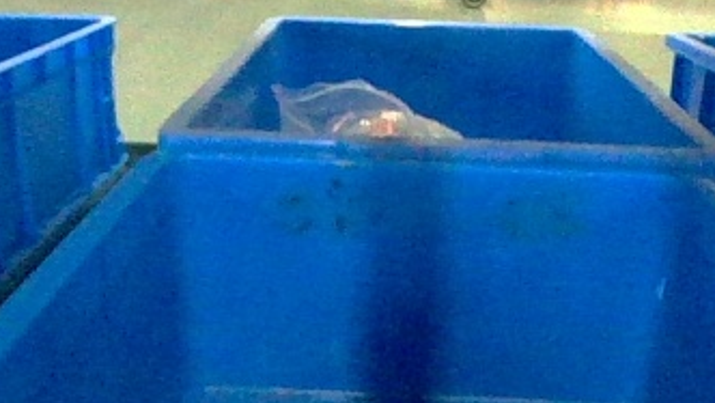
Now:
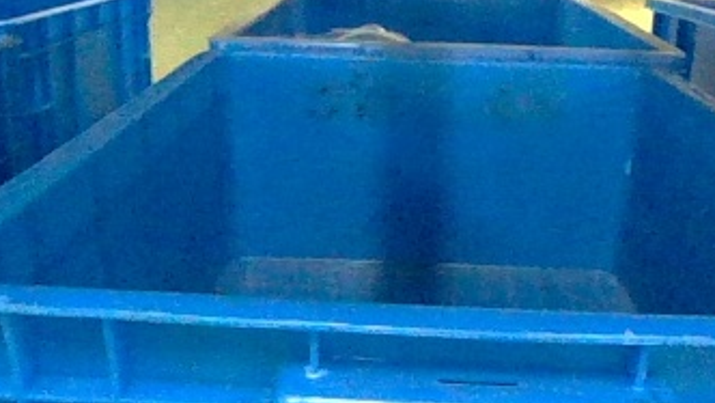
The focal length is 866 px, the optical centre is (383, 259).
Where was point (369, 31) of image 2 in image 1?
[354, 87]
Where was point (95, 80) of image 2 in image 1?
[43, 141]
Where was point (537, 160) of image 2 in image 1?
[551, 281]
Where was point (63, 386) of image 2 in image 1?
out of view
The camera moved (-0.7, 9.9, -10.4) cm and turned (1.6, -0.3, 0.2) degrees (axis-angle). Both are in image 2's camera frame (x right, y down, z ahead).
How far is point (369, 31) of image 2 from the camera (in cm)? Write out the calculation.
Match in image 1: (354, 87)
Lens distortion: small
With the camera's turn undone = (354, 87) rotated by (-1.6, 0.3, -0.2) degrees = (358, 112)
Parallax in y = 112 - 31 = 81 px
Pixels from centre = 112 - 259 = -147 px
Depth = (focal length × move down - pixels from centre × move ahead) / parallax = (866 × 9.9 - (-147) × (-10.4)) / 81 = (8573.4 - 1528.8) / 81 = 7044.6 / 81 = 87.0 cm
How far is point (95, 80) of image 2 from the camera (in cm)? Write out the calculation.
Match in image 1: (43, 141)
Lens distortion: small
With the camera's turn undone = (43, 141) rotated by (-1.6, 0.3, -0.2) degrees = (49, 167)
Parallax in y = 167 - 80 = 87 px
Pixels from centre = 167 - 259 = -92 px
Depth = (focal length × move down - pixels from centre × move ahead) / parallax = (866 × 9.9 - (-92) × (-10.4)) / 87 = (8573.4 - 956.8) / 87 = 7616.6 / 87 = 87.5 cm
